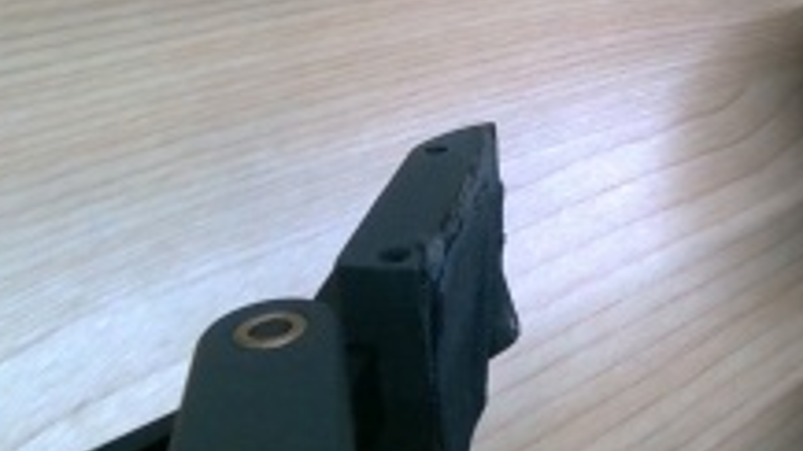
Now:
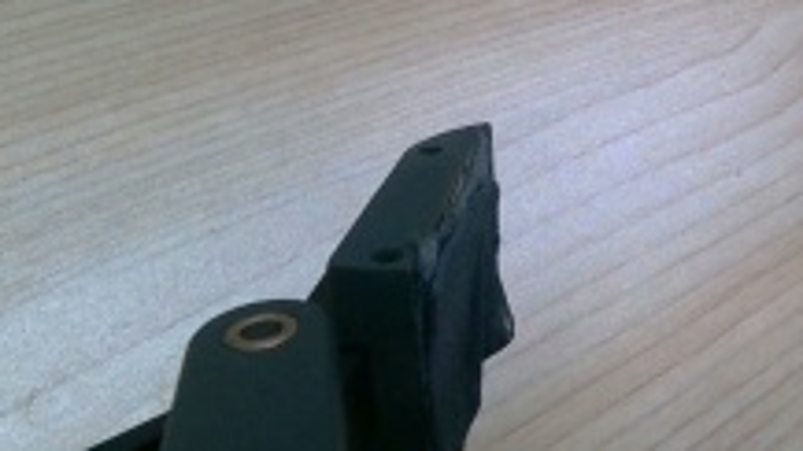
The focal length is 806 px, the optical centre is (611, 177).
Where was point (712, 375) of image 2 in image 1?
[697, 407]
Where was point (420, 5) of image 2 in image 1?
[439, 59]
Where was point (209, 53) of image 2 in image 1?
[249, 96]
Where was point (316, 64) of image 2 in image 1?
[345, 110]
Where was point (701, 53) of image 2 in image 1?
[692, 111]
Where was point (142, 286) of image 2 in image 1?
[183, 308]
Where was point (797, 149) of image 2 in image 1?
[777, 202]
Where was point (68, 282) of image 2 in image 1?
[117, 302]
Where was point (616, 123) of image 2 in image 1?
[614, 173]
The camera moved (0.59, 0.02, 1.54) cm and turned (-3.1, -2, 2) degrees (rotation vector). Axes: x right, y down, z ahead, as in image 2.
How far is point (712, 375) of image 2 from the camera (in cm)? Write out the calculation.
Match in image 1: (697, 407)
Lens distortion: small
With the camera's turn undone = (697, 407) rotated by (3.1, 2, -2) degrees = (731, 358)
Parallax in x = 731 − 712 = 19 px
Pixels from centre = 731 − 611 = 120 px
Depth = (focal length × move right − pixels from centre × move ahead) ÷ parallax = (806 × 0.59 − 120 × 1.54) ÷ 19 = (475.54 − 184.8) ÷ 19 = 290.74 ÷ 19 = 15.3 cm
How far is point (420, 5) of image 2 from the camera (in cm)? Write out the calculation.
Match in image 1: (439, 59)
Lens distortion: small
With the camera's turn undone = (439, 59) rotated by (3.1, 2, -2) degrees = (462, 21)
Parallax in x = 462 − 420 = 42 px
Pixels from centre = 462 − 611 = -149 px
Depth = (focal length × move right − pixels from centre × move ahead) ÷ parallax = (806 × 0.59 − (-149) × 1.54) ÷ 42 = (475.54 − (-229.46)) ÷ 42 = 705 ÷ 42 = 16.8 cm
